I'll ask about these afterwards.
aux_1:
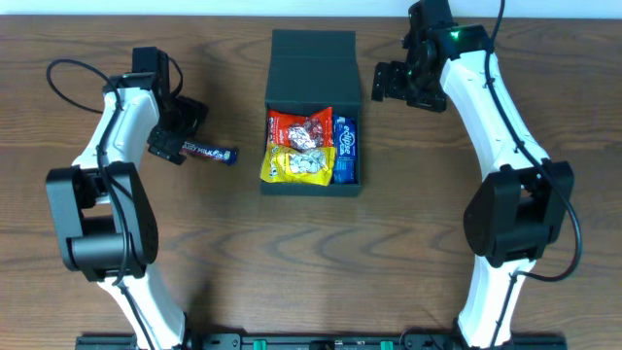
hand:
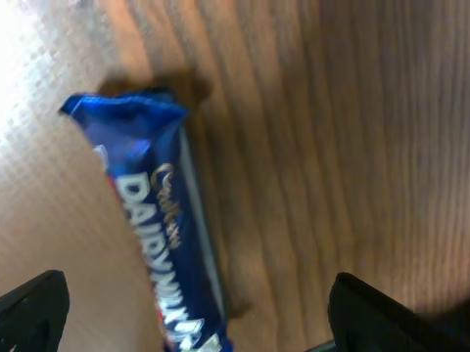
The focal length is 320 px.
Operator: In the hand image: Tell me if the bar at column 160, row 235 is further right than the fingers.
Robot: No
